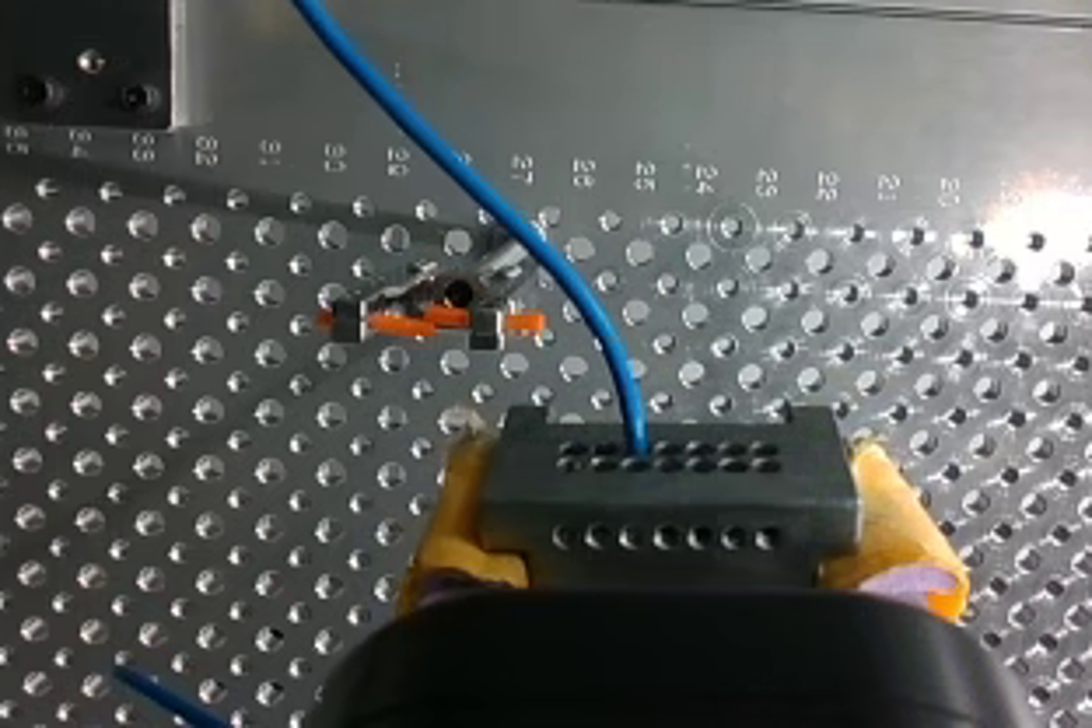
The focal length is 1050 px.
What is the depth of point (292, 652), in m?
0.365
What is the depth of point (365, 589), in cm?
36.2
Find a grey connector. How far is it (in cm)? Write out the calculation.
Location: (670, 484)
Edges: (481, 497), (855, 497)
Size in the image = 855 - 481 = 374 px
Actual size ~ 4.2 cm
Distance = focal length * actual size / size in the image = 1050 * 4.2 / 374 = 11.8 cm
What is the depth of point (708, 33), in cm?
33.5
